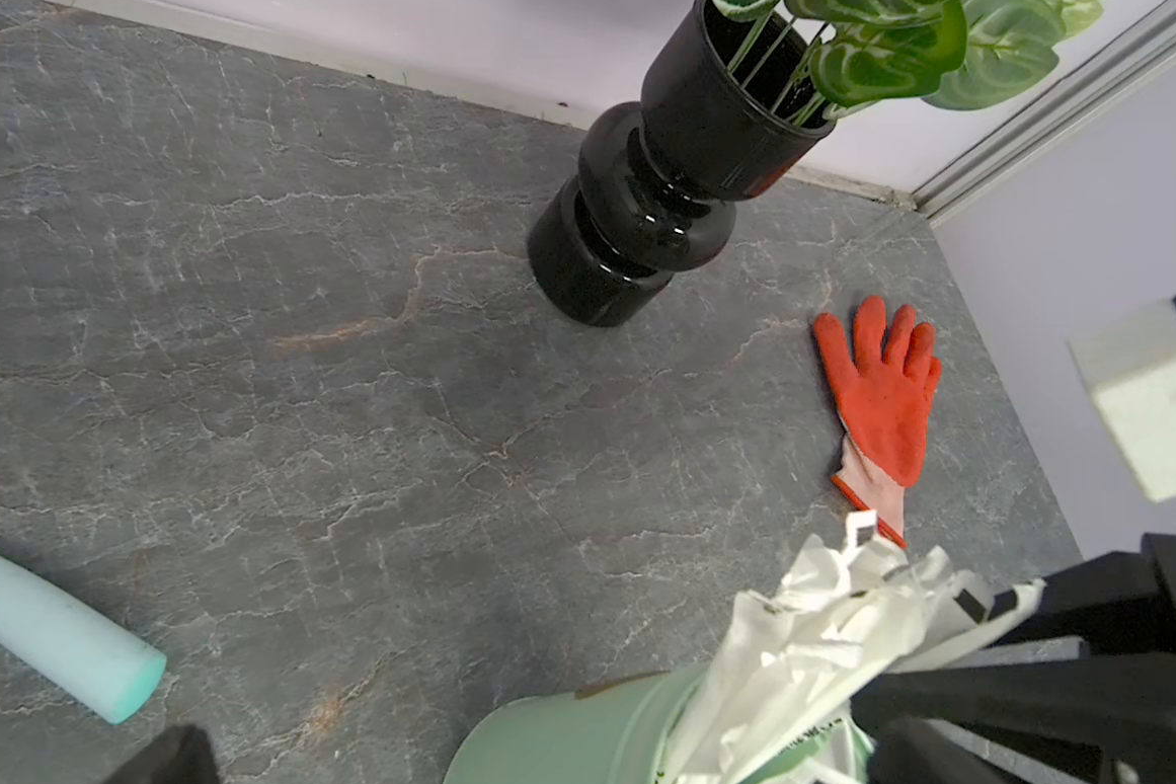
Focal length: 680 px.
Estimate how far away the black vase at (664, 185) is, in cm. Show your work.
Actual size ≈ 19.2 cm
Endpoints: (562, 311), (787, 34)
Size in pixels = √((787 - 562)² + (311 - 34)²) = 357 px
Distance = focal length × actual size / size in pixels = 680 × 19.2 / 357 = 36.6 cm
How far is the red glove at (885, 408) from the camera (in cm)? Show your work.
Actual size ≈ 19.4 cm
Endpoints: (870, 296), (902, 525)
Size in pixels = √((902 - 870)² + (525 - 296)²) = 231 px
Distance = focal length × actual size / size in pixels = 680 × 19.4 / 231 = 57.1 cm
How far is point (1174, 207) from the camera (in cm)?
61.6
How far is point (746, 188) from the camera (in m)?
0.35
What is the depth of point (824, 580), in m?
0.17
